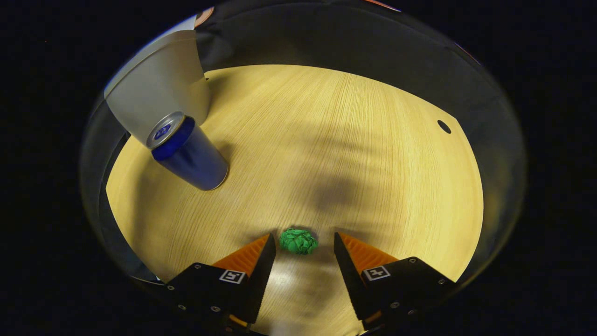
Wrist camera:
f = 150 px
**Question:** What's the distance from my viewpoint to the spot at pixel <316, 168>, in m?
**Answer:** Roughly 0.200 meters.

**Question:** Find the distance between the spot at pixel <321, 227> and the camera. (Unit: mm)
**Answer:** 170 millimeters from the camera.

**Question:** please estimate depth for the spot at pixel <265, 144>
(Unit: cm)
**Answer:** Approximately 22.1 centimeters.

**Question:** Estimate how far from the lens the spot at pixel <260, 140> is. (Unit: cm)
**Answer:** About 22.5 centimeters.

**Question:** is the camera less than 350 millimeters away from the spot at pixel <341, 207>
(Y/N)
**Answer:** Y

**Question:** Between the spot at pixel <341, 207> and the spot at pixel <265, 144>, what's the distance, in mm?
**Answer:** 148 millimeters

